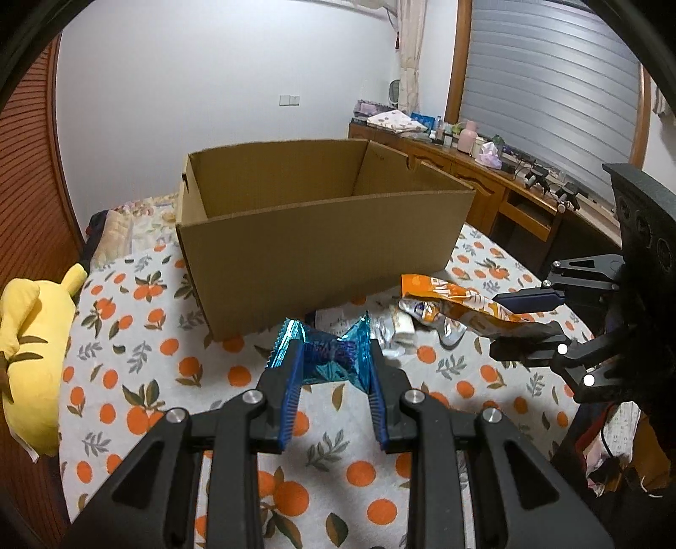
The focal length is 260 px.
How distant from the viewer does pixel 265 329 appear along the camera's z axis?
24.0cm

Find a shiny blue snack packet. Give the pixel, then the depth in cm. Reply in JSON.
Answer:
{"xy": [334, 352], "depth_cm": 11.3}

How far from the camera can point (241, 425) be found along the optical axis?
2.51 inches

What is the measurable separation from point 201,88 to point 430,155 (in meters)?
1.68

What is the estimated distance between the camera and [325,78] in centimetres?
168.9

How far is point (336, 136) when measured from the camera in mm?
2114

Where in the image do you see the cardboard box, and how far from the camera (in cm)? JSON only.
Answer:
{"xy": [321, 240], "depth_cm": 20.1}

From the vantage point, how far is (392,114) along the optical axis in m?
1.75

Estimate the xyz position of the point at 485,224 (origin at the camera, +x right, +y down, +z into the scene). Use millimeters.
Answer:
(851, -323, 1289)

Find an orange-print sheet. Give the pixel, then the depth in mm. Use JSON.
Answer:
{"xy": [140, 379], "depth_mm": 172}

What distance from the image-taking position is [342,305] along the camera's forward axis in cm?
27.4

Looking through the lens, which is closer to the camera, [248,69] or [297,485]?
[297,485]

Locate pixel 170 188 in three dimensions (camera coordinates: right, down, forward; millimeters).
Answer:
(-1295, -723, 1643)

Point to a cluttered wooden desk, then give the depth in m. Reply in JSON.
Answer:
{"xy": [485, 169], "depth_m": 1.204}

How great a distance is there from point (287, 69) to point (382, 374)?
222.6 centimetres

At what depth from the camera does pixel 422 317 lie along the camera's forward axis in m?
0.25

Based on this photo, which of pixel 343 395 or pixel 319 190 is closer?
pixel 343 395

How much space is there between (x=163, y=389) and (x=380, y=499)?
19.3cm

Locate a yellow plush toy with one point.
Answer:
[33,337]

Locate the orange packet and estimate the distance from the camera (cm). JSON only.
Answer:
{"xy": [451, 300], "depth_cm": 13.2}

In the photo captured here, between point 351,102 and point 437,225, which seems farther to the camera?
point 351,102

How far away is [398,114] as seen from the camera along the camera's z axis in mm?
1745

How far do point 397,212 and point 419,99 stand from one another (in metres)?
2.24
